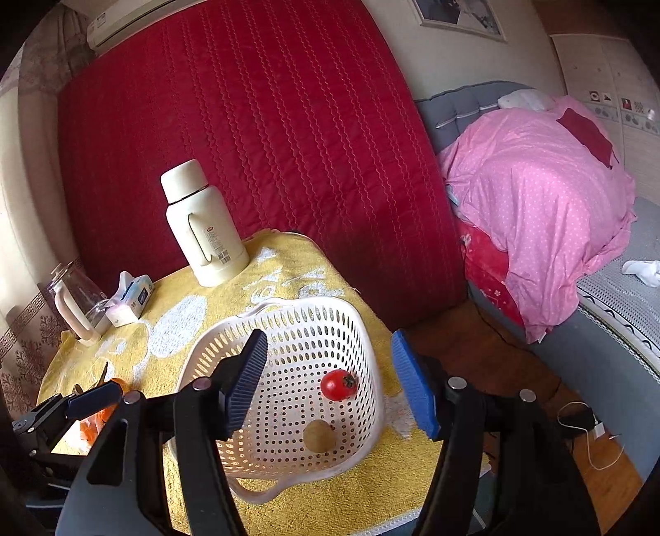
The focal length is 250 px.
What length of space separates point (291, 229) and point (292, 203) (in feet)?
0.323

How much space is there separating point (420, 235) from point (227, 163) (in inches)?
33.74

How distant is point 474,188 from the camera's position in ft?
3.113

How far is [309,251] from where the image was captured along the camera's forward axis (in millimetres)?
500

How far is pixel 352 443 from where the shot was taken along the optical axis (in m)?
0.171

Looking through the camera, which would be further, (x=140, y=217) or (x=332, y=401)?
(x=140, y=217)

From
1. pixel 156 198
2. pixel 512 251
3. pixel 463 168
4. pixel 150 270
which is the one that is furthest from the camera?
pixel 463 168

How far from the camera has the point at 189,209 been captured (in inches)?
15.63

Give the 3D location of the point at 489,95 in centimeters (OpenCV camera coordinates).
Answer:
(109.5, -117.4, 112.9)

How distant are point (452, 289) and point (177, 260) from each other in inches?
49.63

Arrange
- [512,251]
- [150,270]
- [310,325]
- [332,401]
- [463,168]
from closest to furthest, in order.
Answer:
[332,401] < [310,325] < [512,251] < [150,270] < [463,168]

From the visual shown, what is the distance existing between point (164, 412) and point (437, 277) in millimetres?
1188

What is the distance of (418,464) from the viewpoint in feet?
0.470

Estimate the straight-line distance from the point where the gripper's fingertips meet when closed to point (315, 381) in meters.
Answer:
0.130

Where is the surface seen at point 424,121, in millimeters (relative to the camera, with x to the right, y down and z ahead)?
(520, -795, 1105)

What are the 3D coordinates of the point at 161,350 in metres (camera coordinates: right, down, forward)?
(-0.272, 0.131, 0.337)

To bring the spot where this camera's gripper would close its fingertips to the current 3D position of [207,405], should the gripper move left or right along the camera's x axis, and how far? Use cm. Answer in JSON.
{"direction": "left", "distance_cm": 4.0}

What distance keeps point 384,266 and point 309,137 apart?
615 mm

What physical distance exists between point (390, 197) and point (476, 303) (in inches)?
26.49

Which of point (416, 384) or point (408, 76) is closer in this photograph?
point (416, 384)

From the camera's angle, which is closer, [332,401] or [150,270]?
[332,401]

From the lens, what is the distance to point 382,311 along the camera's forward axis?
3.625ft

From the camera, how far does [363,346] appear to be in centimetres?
17.6

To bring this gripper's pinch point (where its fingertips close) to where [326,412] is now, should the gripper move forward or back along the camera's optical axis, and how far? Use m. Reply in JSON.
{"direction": "forward", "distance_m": 0.074}

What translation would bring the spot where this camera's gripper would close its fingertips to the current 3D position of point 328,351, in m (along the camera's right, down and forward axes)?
(0.001, 0.045, 0.115)

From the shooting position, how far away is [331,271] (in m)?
0.416

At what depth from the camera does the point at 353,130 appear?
3.008 ft
